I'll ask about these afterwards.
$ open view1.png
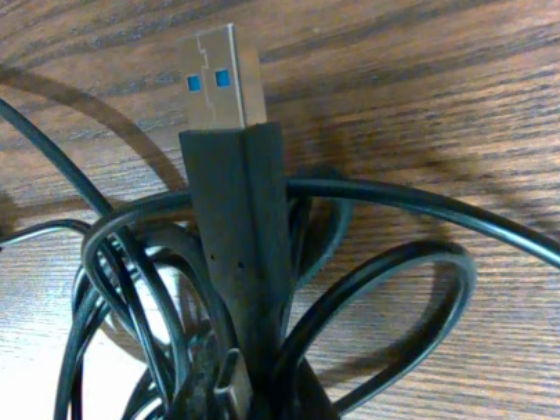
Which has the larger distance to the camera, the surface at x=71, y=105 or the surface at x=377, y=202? surface at x=71, y=105
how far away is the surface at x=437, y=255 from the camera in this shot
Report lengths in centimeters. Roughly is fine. 9
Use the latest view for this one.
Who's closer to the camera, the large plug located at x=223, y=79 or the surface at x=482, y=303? large plug located at x=223, y=79
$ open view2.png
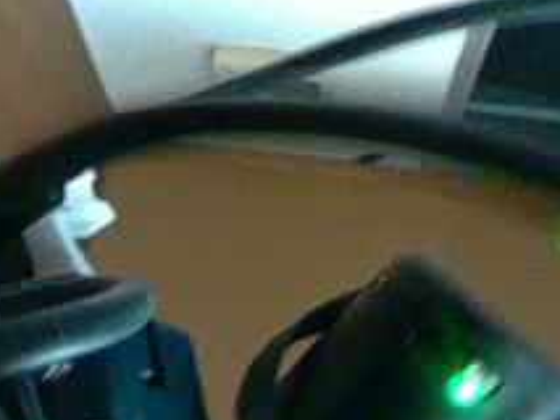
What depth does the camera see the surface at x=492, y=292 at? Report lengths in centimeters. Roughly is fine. 100
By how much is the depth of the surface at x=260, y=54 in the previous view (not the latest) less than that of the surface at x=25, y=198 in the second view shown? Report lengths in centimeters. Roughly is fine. 12
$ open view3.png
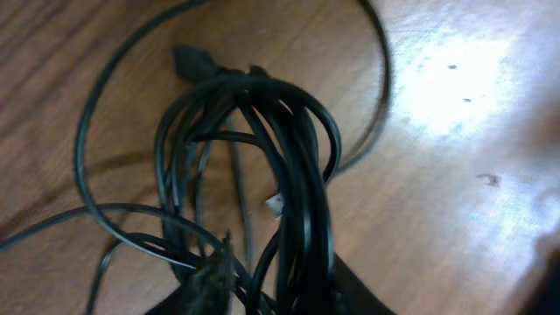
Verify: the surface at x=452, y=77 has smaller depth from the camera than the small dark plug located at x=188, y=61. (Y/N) N.
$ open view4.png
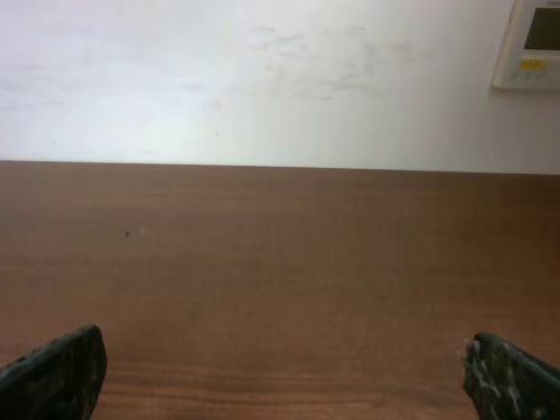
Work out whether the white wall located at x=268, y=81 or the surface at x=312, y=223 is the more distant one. white wall located at x=268, y=81
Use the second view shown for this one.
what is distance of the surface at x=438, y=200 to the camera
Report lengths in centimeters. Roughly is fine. 104
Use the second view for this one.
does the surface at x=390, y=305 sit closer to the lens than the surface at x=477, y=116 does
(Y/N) Y.
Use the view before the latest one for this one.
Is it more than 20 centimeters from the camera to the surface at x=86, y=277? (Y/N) N.
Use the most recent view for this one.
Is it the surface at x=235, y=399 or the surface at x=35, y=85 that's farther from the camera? surface at x=35, y=85
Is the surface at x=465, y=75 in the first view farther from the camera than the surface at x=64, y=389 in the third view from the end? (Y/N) N.
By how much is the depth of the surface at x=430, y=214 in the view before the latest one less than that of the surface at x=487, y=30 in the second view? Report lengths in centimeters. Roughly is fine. 66
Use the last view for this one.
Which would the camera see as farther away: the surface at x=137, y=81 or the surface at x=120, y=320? surface at x=137, y=81
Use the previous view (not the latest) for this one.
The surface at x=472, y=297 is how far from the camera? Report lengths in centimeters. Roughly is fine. 19
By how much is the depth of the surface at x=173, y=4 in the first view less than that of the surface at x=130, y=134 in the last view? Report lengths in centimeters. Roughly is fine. 51
